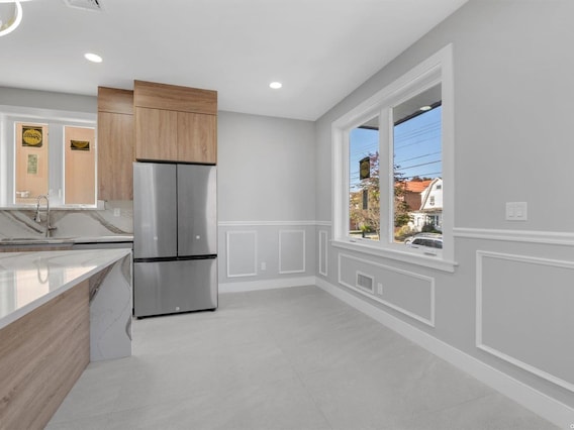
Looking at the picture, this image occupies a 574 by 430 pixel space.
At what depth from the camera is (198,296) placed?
10.9 feet

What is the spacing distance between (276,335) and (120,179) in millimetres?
2615

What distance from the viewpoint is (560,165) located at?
5.10 feet

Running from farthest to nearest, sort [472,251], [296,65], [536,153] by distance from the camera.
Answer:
1. [296,65]
2. [472,251]
3. [536,153]

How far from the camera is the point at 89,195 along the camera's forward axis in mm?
3735

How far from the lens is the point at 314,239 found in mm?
4577

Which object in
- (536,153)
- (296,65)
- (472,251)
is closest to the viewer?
(536,153)

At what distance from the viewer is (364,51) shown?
2644 mm

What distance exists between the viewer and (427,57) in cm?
237

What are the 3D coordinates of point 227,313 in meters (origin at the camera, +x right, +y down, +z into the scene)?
(-0.68, 1.12, 3.26)

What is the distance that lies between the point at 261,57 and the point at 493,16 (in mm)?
1826

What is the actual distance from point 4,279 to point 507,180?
263cm

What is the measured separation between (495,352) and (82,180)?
4618mm

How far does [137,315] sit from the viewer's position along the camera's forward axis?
309 cm

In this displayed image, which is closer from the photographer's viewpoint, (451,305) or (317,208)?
(451,305)

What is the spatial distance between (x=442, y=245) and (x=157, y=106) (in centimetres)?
325

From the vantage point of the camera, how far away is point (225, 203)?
4.14 meters

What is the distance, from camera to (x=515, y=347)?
1752 mm

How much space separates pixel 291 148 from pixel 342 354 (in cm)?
307

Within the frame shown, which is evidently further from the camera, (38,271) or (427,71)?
(427,71)

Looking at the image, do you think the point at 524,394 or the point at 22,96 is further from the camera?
the point at 22,96

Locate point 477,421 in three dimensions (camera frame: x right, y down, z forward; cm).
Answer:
(103, 112, 157)

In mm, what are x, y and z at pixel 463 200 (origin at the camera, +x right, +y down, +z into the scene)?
(1268, -106, 2084)
